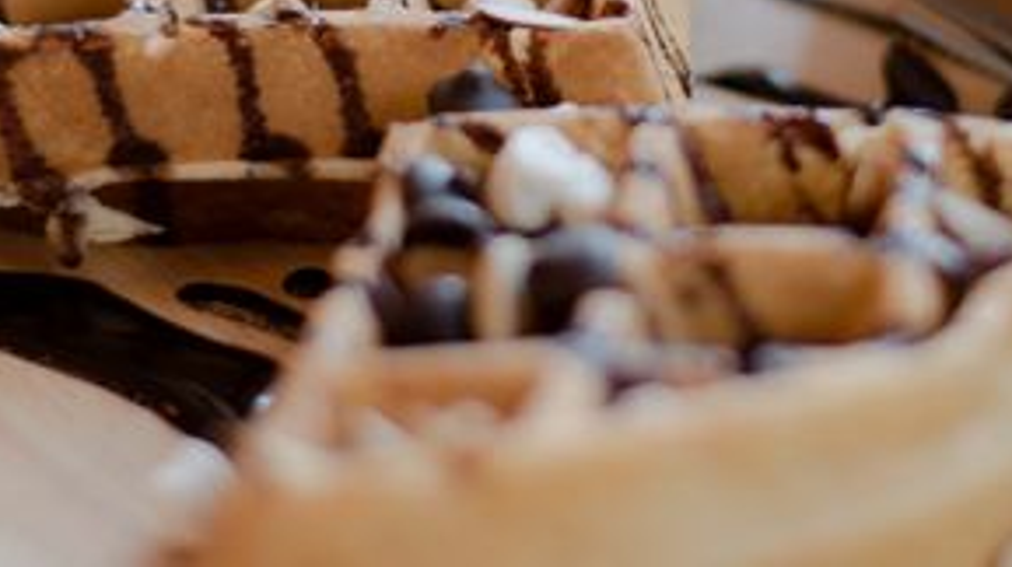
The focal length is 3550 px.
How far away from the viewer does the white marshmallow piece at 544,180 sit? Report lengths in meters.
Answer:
Approximately 0.347 meters
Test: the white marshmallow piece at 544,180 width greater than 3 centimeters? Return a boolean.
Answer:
False
